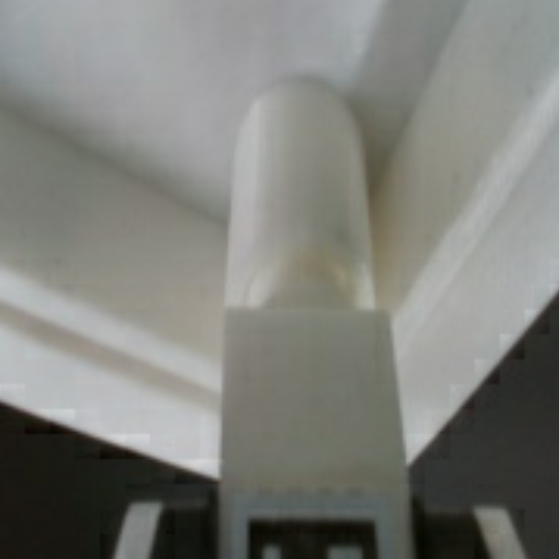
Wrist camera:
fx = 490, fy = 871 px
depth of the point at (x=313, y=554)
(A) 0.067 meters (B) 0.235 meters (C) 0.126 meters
A
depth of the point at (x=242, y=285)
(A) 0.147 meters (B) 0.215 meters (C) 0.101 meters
C
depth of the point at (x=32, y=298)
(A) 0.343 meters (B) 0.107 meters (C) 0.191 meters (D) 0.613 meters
B
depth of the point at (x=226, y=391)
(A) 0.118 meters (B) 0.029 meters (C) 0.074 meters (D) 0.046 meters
C
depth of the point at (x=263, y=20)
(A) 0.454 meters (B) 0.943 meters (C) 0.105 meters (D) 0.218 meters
C
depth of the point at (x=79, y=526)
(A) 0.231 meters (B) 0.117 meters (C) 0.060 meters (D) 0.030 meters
A
